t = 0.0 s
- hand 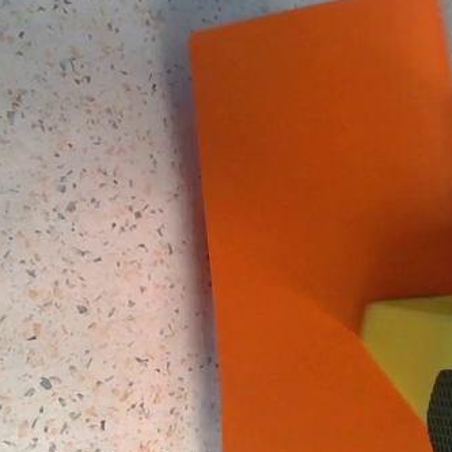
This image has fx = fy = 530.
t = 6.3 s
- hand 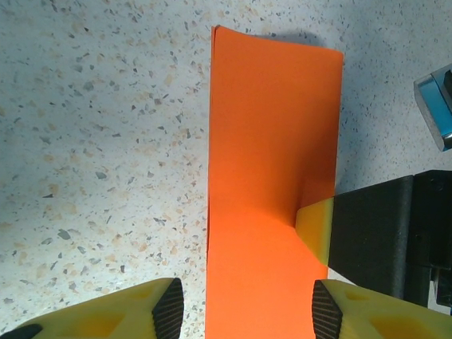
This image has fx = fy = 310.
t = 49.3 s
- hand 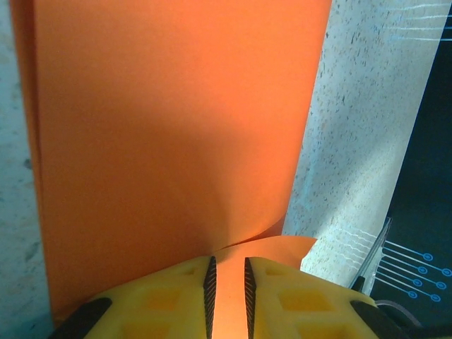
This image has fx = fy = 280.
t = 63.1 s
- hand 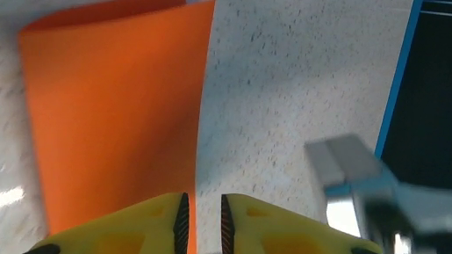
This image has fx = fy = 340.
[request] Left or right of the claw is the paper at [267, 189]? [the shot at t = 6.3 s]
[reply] Right.
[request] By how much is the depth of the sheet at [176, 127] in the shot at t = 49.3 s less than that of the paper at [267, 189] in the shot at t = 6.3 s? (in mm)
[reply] 117 mm.
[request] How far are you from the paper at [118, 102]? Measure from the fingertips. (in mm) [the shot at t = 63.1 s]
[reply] 83 mm.
